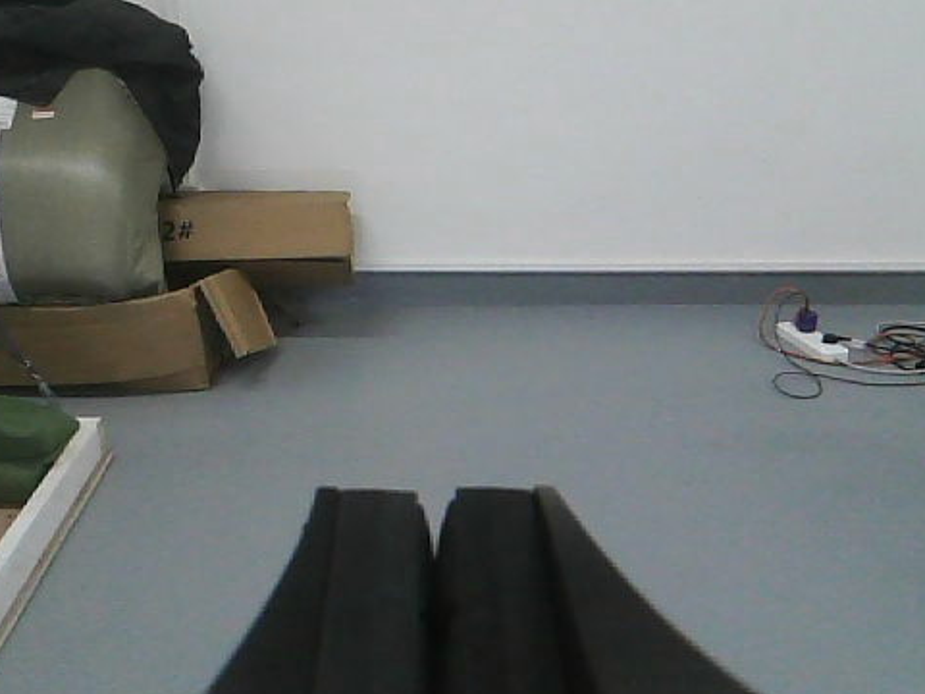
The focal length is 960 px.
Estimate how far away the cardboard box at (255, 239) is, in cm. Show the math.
Real size: about 24.4 cm
Opposite edges: (255, 191), (255, 286)
Size in pixels = 286 - 191 = 95 px
Distance = focal length * real size / size in pixels = 960 * 24.4 / 95 = 246.6 cm
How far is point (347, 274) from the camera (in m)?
2.430
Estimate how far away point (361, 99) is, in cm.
253.2
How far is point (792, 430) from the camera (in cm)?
205.4
